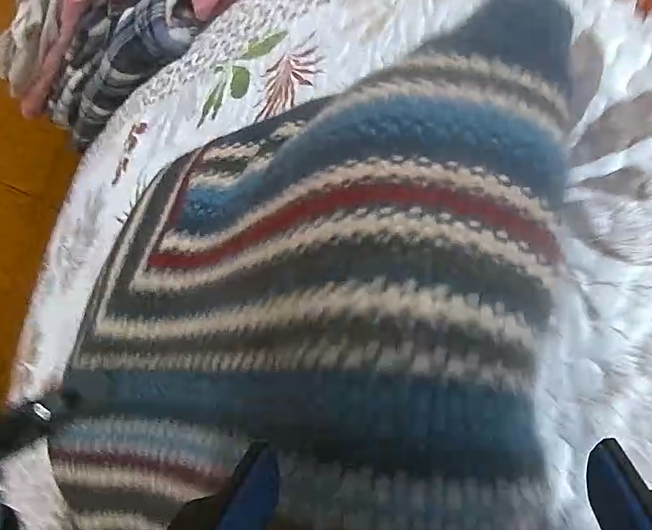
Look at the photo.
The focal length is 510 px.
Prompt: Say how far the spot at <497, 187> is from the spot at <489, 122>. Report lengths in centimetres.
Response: 2.4 centimetres

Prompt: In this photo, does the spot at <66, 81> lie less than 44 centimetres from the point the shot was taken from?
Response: no

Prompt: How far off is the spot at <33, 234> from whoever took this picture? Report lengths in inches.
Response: 68.0 inches

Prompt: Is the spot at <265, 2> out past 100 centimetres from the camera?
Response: no

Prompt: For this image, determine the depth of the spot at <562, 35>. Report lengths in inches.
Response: 6.9 inches

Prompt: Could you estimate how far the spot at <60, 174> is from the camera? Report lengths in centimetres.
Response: 181.7 centimetres

